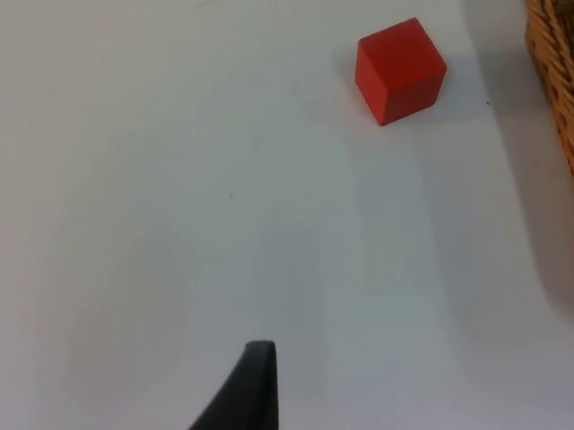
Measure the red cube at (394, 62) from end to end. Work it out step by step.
Actual size ≈ 6.6 cm
Endpoints: (379, 31), (419, 110)
Size in pixels = sqrt((419 - 379)^2 + (110 - 31)^2) = 89 px
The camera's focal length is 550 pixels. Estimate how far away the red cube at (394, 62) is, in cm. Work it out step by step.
Distance from the camera = focal length * actual size / size in pixels = 550 * 6.6 / 89 = 40.8 cm
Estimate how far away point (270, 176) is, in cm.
41.9
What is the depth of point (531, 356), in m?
0.360
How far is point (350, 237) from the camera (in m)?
0.398
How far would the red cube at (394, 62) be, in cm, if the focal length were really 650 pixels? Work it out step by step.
Distance from the camera = focal length * actual size / size in pixels = 650 * 6.6 / 89 = 48.2 cm
